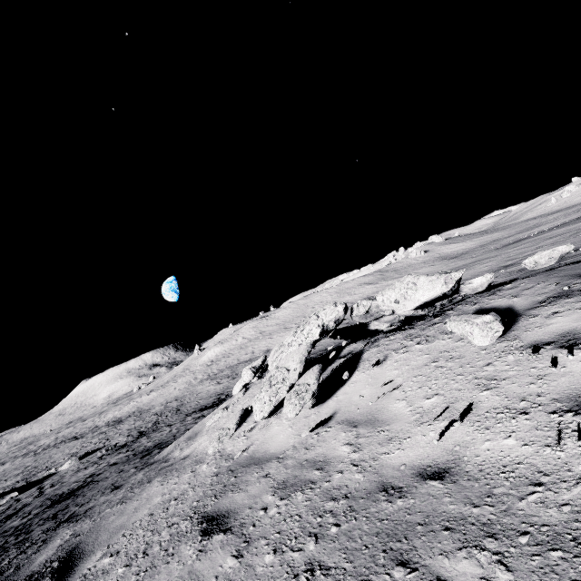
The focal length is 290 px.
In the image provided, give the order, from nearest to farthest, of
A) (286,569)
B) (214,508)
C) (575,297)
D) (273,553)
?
(286,569)
(273,553)
(214,508)
(575,297)

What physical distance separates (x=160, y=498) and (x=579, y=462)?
5.07 meters

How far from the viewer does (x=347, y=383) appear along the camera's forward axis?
16.6 feet

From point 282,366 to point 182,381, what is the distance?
216 feet

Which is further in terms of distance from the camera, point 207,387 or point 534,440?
point 207,387

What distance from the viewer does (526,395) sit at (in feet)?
8.68

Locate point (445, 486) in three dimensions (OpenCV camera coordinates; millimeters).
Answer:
(1178, 1489, 2211)

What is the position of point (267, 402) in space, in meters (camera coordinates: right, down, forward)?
(-0.44, 2.12, 5.48)

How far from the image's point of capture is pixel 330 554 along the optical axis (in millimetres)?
2033

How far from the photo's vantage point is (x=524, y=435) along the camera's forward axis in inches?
89.7

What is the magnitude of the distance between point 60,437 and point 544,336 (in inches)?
3839

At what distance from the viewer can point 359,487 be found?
8.61ft

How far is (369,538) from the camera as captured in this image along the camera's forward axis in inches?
79.7

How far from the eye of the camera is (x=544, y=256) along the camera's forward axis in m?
4.82

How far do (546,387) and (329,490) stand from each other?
220 cm

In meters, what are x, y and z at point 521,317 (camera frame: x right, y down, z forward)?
(3.16, 0.37, 3.98)

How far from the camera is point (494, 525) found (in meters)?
1.74

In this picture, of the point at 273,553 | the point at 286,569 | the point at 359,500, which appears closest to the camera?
the point at 286,569

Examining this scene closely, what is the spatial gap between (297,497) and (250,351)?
58.8 metres

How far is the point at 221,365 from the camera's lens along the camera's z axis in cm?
6138

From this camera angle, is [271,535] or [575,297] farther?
[575,297]

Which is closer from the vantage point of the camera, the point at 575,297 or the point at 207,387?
the point at 575,297

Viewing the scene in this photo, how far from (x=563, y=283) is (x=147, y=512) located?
684cm
